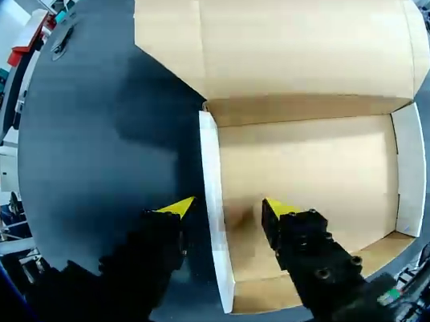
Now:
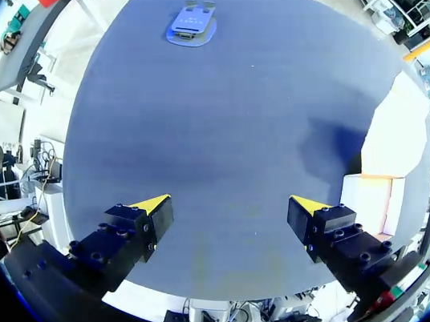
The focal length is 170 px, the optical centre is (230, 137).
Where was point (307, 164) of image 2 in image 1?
[121, 122]
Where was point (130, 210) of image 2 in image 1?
on the gripper
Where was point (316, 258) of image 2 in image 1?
on the gripper
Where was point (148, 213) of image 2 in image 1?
on the gripper
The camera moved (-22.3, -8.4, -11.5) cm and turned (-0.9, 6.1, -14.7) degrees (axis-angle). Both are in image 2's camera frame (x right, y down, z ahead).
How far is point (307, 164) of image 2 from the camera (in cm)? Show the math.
In image 1: (121, 122)
Lens distortion: too large to triangulate
Depth ≈ 23.5 cm
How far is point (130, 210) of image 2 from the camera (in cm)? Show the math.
In image 1: it moves with the camera, so can't triangulate
Depth ≈ 7.4 cm
